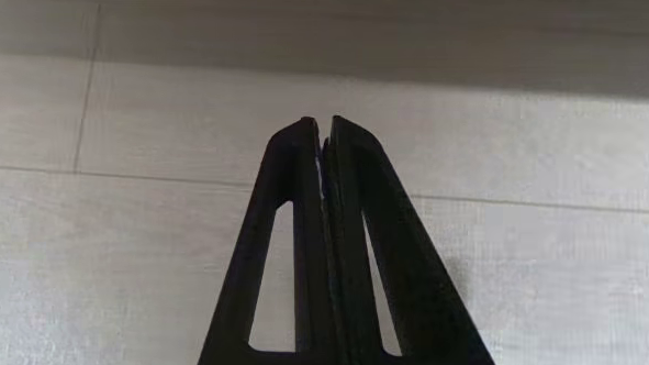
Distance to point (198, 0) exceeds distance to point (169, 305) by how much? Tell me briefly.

Point (198, 0) sits 10.2 cm further back.

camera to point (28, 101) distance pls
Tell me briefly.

Point (28, 101) sits about 72.0 cm away.

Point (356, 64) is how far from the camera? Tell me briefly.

The camera is 76.0 cm from point (356, 64).

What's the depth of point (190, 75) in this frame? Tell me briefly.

74.3 cm, roughly.

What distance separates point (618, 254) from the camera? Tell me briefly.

71.9 cm, roughly.

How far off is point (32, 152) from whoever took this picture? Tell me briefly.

It's 70.3 cm away.

